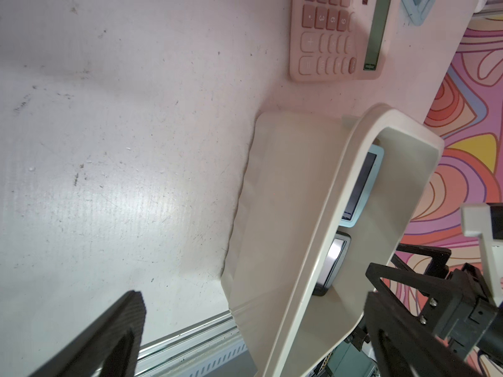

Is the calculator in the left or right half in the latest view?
right
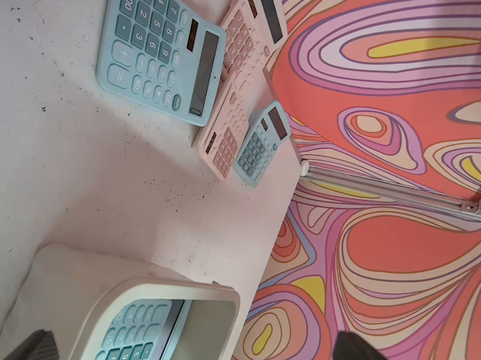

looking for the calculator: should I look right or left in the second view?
left
